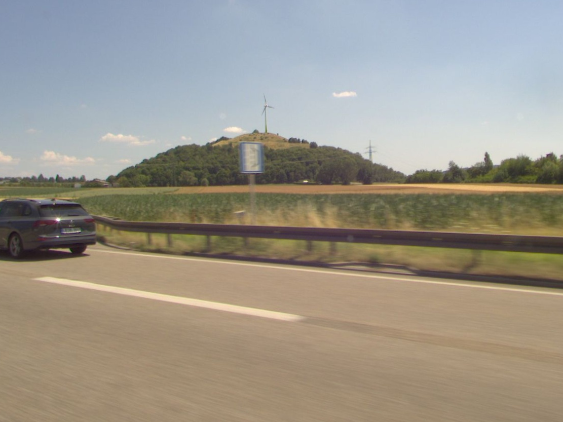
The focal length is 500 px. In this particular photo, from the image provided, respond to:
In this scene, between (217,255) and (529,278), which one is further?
(217,255)

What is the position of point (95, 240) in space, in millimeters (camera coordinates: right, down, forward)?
(-4435, 677, 12550)

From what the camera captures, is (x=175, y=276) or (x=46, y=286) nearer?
(x=46, y=286)

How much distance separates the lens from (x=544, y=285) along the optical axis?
806 centimetres

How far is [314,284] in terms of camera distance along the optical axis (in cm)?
873

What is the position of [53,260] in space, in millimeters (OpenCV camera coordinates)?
(-5382, 1123, 12574)

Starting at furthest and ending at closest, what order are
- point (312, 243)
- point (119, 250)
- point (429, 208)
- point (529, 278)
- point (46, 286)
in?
1. point (429, 208)
2. point (119, 250)
3. point (312, 243)
4. point (46, 286)
5. point (529, 278)

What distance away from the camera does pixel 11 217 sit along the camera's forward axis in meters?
13.7

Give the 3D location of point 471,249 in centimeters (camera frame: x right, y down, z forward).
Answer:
(358, 70, 908)

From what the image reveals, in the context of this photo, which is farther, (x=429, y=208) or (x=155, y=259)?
(x=429, y=208)

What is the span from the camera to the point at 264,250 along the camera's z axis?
1248 centimetres

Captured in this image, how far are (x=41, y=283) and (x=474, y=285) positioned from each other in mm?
7616

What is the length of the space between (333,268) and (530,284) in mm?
4037

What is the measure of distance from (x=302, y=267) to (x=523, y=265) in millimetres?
4546

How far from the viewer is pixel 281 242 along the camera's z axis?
540 inches

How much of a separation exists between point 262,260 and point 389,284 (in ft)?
13.2

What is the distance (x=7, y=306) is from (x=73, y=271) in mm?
3290

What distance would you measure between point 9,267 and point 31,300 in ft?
13.7

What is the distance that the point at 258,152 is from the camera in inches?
554

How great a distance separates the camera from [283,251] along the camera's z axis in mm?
12389

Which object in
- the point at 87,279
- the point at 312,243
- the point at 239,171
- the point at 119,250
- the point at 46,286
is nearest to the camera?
the point at 46,286

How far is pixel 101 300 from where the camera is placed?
774cm

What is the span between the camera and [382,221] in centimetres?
2061
